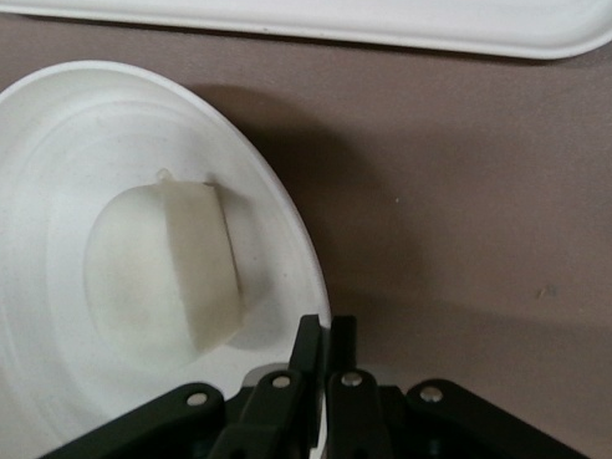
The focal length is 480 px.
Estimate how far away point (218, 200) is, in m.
0.184
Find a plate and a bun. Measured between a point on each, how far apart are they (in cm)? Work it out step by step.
Plate: pixel (34, 142), depth ≈ 19.0 cm
Bun: pixel (164, 265), depth ≈ 16.1 cm
Offset across the image ≈ 7.7 cm
Depth offset = 19.0 - 16.1 = 2.9 cm
Total distance = √(offset across the image² + depth offset²) = √(7.7² + 2.9²) = 8.2 cm
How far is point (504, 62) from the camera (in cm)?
17.4
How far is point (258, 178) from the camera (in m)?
0.175
